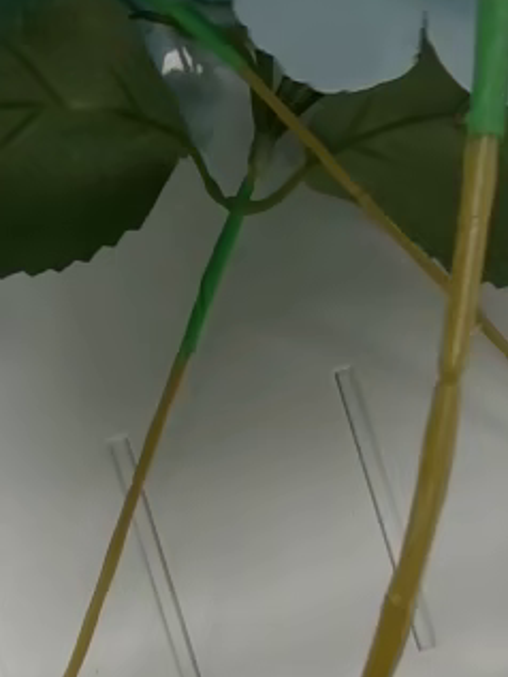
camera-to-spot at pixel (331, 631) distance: 20.8 cm
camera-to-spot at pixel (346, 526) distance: 21.2 cm
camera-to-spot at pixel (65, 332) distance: 22.4 cm
